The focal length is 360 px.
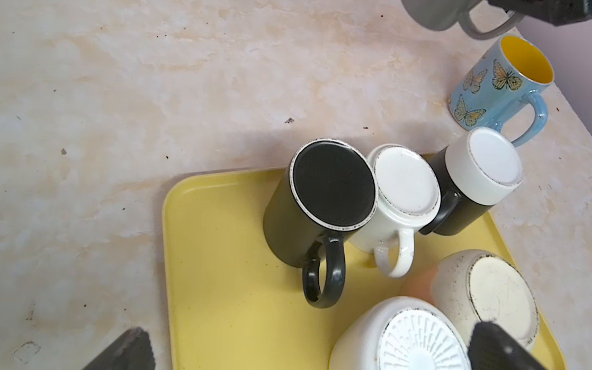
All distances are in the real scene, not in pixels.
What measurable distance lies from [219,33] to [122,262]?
294 millimetres

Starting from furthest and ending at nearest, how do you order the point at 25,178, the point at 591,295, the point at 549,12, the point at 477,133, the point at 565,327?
the point at 591,295, the point at 565,327, the point at 477,133, the point at 25,178, the point at 549,12

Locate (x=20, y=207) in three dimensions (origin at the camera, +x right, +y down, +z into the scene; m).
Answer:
(-0.231, 0.015, 0.313)

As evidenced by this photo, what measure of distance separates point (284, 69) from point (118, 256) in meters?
0.286

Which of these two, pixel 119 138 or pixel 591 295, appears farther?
pixel 591 295

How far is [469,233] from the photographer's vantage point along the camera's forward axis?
434mm

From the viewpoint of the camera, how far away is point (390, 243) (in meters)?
0.352

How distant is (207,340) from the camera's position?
0.309 meters

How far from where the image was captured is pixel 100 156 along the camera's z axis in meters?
0.349

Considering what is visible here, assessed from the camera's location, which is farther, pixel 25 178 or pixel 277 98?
pixel 277 98

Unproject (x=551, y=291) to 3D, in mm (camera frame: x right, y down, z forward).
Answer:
(313, 120, 437)

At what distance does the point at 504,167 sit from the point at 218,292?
298 mm

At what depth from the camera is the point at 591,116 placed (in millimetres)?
671

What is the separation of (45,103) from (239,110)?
0.631 ft

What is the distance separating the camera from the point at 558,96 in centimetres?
63.9

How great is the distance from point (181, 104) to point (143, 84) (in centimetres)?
4.7

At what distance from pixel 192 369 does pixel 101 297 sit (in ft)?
0.297

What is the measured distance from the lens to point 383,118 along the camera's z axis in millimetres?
482

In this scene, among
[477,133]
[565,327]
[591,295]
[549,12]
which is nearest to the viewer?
[549,12]

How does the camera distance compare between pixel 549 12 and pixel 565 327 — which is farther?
pixel 565 327

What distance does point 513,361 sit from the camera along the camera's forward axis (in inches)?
3.12

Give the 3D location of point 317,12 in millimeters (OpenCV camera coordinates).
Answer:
(36, -259, 543)

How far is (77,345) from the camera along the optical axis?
286 millimetres
